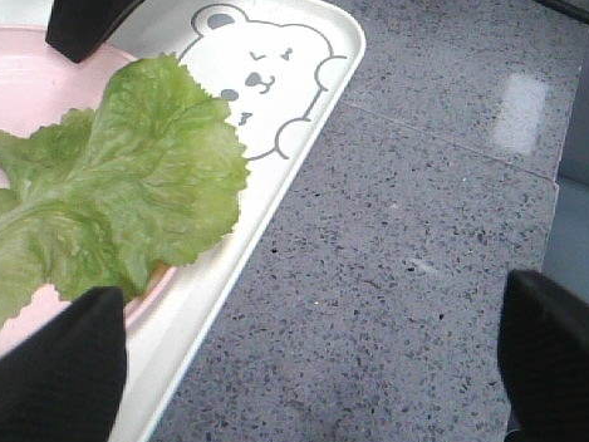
1. Which one is more in the foreground, the point at (214, 333) or the point at (295, 16)?
The point at (214, 333)
2. Give me the depth of the point at (177, 398). I need it in centimeters.
27.2 cm
3. Estimate how far from the lens the point at (87, 430) is. I need it in centimeters.
9.7 cm
